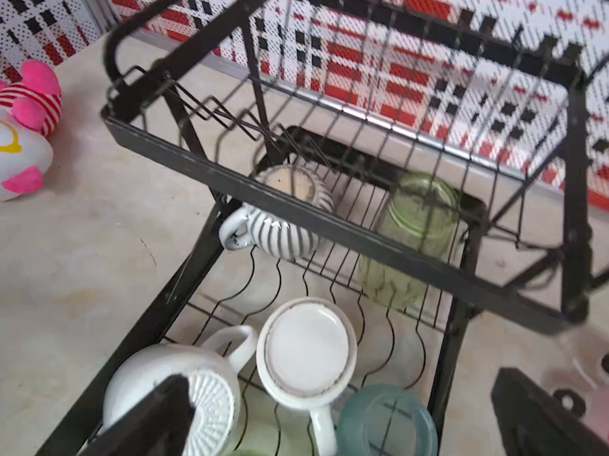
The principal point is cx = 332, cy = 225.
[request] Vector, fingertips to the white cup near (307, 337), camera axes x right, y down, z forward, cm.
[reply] (-2.8, 4.1, 16.9)
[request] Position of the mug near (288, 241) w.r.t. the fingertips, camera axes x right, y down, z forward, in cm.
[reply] (-5.6, -2.9, 24.5)
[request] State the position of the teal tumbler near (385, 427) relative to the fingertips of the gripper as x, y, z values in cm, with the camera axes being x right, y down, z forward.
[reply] (3.2, 8.6, 12.8)
